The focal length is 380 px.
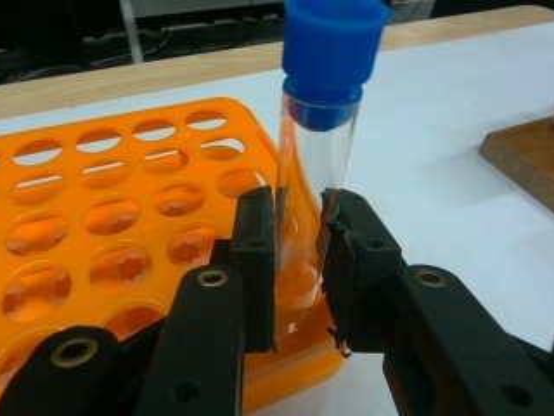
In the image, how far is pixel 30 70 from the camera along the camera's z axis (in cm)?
158.7

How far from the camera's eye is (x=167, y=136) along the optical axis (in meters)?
0.17

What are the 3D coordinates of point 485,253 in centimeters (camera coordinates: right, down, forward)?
(9.9, 2.2, 18.1)

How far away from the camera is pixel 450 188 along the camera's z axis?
0.21 meters

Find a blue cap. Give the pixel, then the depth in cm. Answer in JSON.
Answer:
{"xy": [333, 52], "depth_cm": 4.9}

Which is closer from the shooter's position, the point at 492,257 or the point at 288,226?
the point at 288,226

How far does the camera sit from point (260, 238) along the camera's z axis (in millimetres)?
78

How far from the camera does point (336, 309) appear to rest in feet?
0.28

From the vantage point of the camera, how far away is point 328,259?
88mm

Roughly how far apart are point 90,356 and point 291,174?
0.145 feet

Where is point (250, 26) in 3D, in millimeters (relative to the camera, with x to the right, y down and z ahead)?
(-144, -970, 2007)

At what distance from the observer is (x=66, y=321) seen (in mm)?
95

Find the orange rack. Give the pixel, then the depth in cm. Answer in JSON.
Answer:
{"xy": [70, 215], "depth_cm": 12.1}

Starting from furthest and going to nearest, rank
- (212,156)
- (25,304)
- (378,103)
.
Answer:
1. (378,103)
2. (212,156)
3. (25,304)

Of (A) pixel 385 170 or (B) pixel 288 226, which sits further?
(A) pixel 385 170

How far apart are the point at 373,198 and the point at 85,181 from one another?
0.14 meters

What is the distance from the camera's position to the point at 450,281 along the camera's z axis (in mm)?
72

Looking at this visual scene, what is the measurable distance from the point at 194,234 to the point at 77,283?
0.04m

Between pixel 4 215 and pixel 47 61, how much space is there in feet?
6.00
